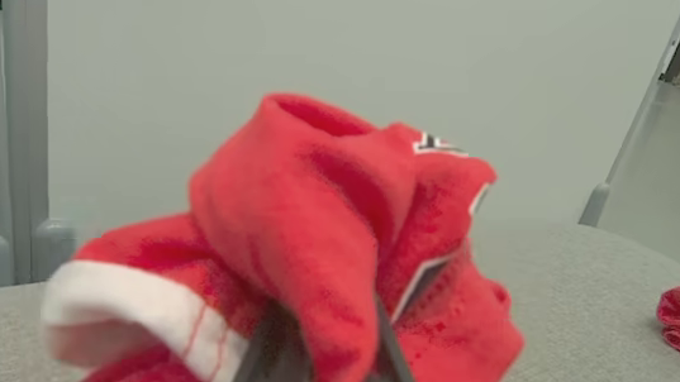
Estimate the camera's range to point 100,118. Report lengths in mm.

Estimated at 624 mm.

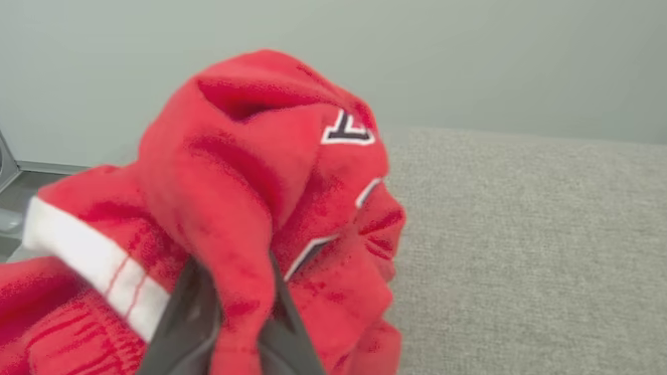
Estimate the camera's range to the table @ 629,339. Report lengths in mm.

Estimated at 195 mm.

